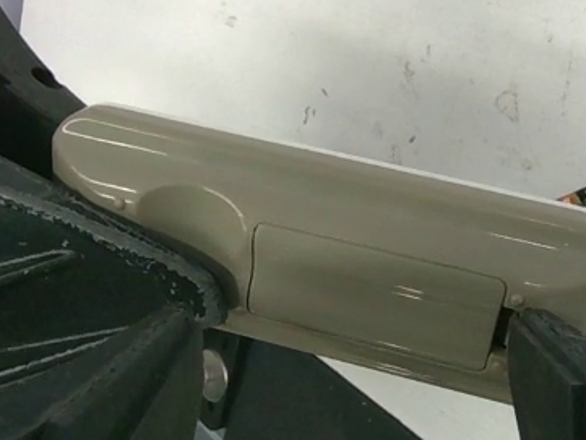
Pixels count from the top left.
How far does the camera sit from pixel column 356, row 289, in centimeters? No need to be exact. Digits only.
15
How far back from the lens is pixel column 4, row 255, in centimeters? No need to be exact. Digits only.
17
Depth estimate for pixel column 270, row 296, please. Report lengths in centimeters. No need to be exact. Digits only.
16
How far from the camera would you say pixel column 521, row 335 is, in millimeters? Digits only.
135
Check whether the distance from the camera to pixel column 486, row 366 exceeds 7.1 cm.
Yes.
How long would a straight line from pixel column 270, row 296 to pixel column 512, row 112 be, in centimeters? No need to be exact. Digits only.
15
